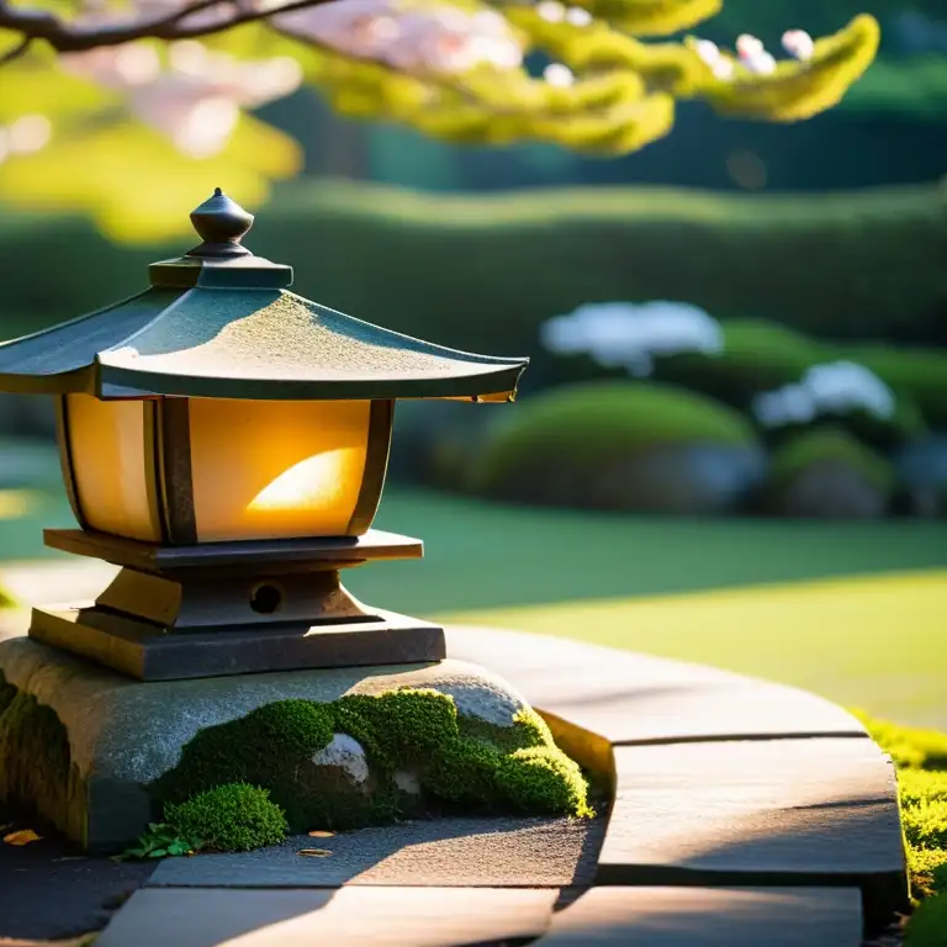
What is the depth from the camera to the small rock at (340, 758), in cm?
375.8
